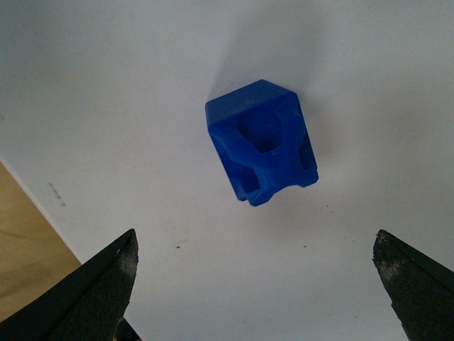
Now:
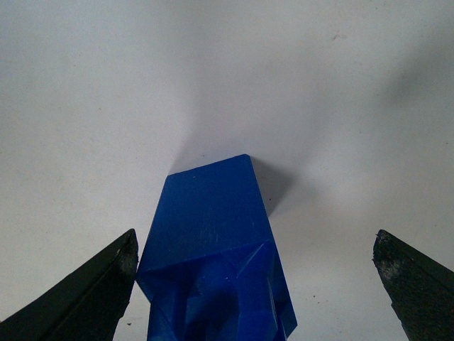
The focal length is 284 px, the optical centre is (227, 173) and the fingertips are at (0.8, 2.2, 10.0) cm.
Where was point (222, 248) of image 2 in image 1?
[263, 102]
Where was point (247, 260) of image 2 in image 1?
[280, 105]
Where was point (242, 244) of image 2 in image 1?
[275, 96]
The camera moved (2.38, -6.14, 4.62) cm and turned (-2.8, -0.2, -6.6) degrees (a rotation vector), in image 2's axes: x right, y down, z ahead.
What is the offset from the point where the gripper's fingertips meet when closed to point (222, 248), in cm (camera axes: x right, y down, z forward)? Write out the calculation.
In image 1: (263, 102)
Lens distortion: small
Without the rotation = (263, 102) rotated by (2.8, 0.2, 6.6) degrees = (273, 92)
Shift in y = 92 - 248 = -156 px
Pixels from centre = 92 - 173 = -81 px
Depth = (focal length · move down - pixels from centre · move ahead) / shift = (284 · (-6.14) - (-81) · 4.62) / (-156) = (-1743.76 - (-374.22)) / (-156) = -1369.54 / (-156) = 8.8 cm
Right of the camera = (x - centre x) · depth / focal length = (222 - 227) · 8.8 / 284 = -0.2 cm
Down from the camera = (y - centre y) · depth / focal length = (248 - 173) · 8.8 / 284 = 2.3 cm
From the fingertips = (right, down, depth) - fingertips = (-0.2, 2.3, 8.8) - (0.8, 2.2, 10.0) = (-1.0, 0.1, -1.2) cm
Between the fingers? yes
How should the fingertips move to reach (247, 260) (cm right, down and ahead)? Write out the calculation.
In image 1: (280, 105)
Lens distortion: small
Without the rotation = (280, 105) rotated by (2.8, 0.2, 6.6) degrees = (290, 97)
Shift in y = 97 - 260 = -163 px
Pixels from centre = 97 - 173 = -76 px
Depth = (focal length · move down - pixels from centre · move ahead) / shift = (284 · (-6.14) - (-76) · 4.62) / (-163) = (-1743.76 - (-351.12)) / (-163) = -1392.64 / (-163) = 8.5 cm
Right of the camera = (x - centre x) · depth / focal length = (247 - 227) · 8.5 / 284 = 0.6 cm
Down from the camera = (y - centre y) · depth / focal length = (260 - 173) · 8.5 / 284 = 2.6 cm
From the fingertips = (right, down, depth) - fingertips = (0.6, 2.6, 8.5) - (0.8, 2.2, 10.0) = (-0.2, 0.4, -1.5) cm
Between the fingers? yes
